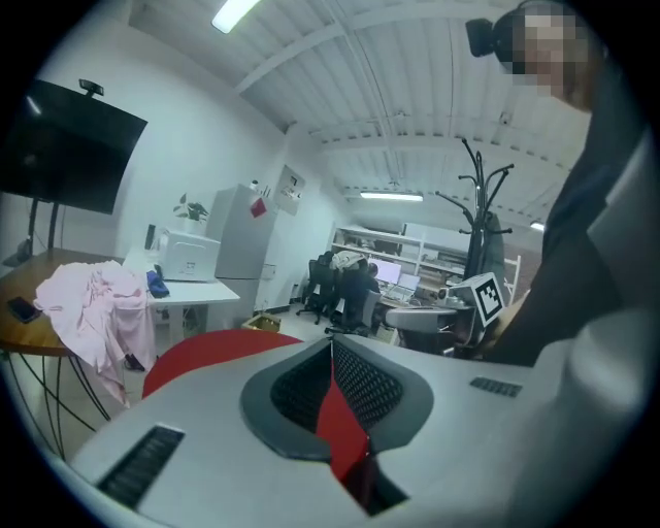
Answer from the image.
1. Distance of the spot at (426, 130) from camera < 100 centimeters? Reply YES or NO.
NO
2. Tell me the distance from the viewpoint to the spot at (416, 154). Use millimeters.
1812 millimeters
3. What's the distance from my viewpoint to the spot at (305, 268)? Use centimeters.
284.2 centimeters
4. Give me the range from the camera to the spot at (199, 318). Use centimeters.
114.4 centimeters
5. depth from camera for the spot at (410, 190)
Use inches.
110.3 inches
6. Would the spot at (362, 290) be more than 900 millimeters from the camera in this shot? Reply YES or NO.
YES
